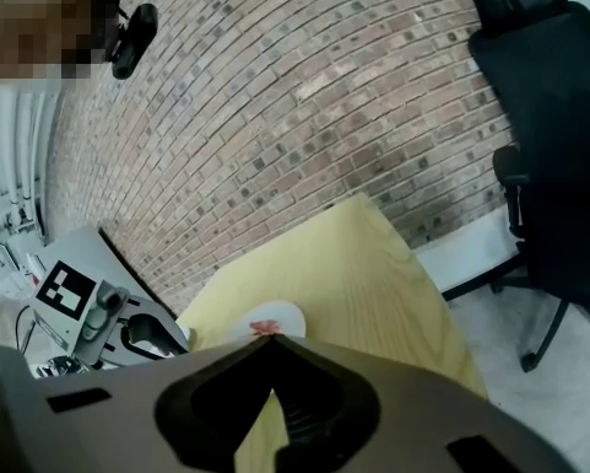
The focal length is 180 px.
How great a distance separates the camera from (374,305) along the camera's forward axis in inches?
7.03

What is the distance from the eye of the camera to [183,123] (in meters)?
0.640

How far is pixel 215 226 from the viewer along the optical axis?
2.818 ft

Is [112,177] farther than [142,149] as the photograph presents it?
Yes

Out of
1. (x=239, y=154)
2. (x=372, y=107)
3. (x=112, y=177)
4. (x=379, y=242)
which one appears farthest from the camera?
(x=112, y=177)

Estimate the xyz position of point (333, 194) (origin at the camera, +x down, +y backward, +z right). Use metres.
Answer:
(-0.161, -0.709, 0.149)

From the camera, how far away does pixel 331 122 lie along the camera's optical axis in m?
0.591

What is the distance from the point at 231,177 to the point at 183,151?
0.868 feet

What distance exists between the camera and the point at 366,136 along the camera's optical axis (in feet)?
1.955

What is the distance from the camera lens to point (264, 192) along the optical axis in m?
0.744

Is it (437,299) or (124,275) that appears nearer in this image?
(437,299)

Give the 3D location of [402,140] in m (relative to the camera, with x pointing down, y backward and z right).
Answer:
(-0.335, -0.578, 0.386)

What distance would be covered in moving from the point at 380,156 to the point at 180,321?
2.782 feet

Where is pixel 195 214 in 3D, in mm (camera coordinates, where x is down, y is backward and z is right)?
(-115, -842, -495)

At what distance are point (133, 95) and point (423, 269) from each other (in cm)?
124.0

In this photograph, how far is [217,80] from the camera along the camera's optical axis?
21.71 inches

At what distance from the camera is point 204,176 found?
74.3cm

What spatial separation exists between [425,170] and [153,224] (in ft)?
4.480

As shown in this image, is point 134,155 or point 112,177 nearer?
point 134,155

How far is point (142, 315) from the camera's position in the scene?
7.04 inches

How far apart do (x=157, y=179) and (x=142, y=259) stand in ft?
2.279

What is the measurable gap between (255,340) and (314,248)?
29.0 cm

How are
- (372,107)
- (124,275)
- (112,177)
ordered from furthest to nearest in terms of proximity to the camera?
(124,275)
(112,177)
(372,107)
